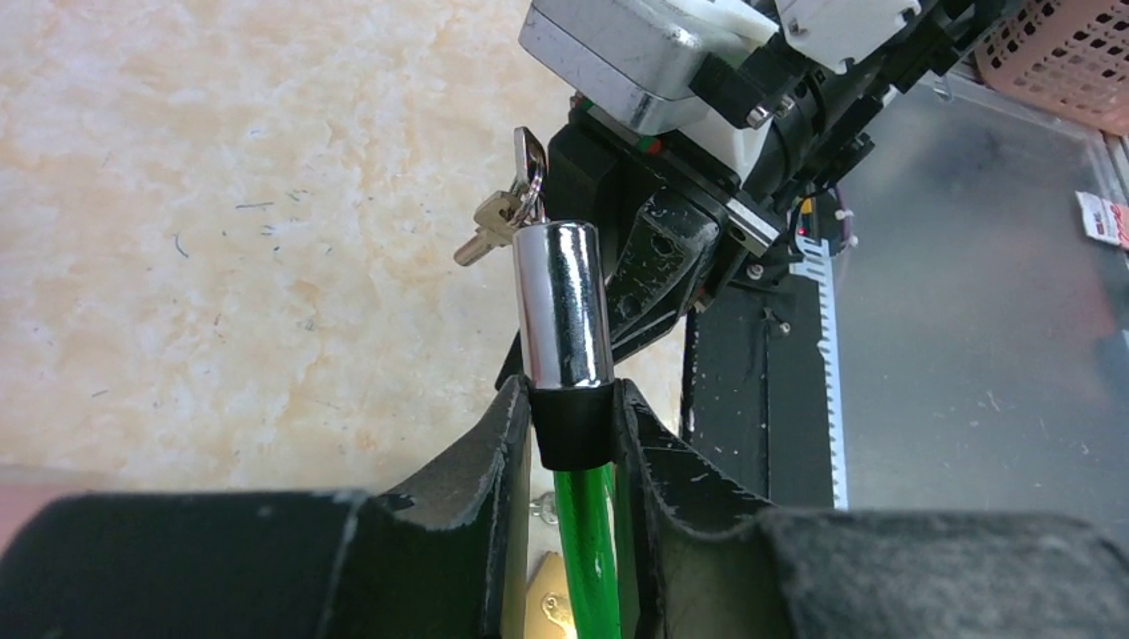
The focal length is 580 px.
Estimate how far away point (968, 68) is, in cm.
71.3
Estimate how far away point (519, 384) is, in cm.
13.6
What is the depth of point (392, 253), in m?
0.417
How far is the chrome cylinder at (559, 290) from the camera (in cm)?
12.6
